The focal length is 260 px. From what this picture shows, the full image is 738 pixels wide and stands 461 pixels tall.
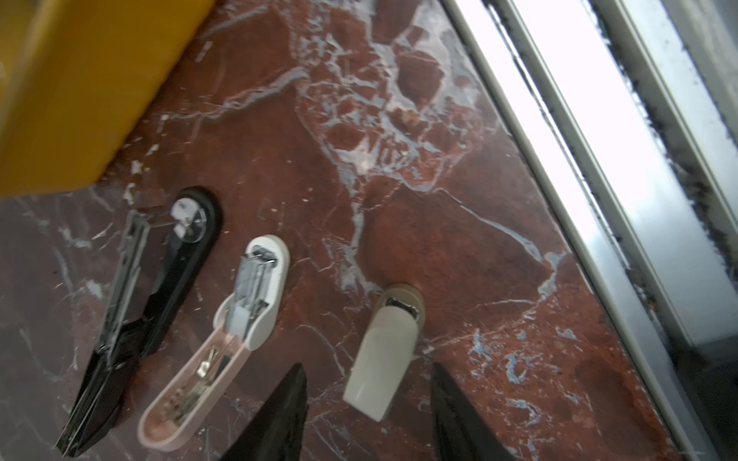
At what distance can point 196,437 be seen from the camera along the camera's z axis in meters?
0.23

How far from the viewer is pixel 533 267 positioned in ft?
0.42

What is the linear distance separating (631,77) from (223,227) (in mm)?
228

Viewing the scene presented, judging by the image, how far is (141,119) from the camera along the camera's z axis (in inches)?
7.21

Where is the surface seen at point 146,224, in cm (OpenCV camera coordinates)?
(-12.5, -0.3, 14.6)

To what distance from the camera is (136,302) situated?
0.581 ft

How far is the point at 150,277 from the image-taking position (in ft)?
0.56

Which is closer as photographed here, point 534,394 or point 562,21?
point 562,21

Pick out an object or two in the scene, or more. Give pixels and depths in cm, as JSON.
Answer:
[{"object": "small closed beige stapler", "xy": [383, 351], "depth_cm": 11.3}, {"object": "small pink-and-white stapler", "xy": [239, 319], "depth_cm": 15.9}]

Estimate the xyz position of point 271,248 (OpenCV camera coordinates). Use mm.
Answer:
(-59, 11, 159)

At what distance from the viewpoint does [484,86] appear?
0.395 ft

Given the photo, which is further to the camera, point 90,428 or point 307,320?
point 90,428

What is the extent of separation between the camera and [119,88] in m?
0.15

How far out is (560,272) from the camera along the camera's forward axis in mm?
124

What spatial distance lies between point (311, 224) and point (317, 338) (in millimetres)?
71

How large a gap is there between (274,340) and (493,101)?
189 millimetres

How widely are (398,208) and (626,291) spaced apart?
110mm

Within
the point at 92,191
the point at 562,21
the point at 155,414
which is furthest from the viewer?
the point at 92,191
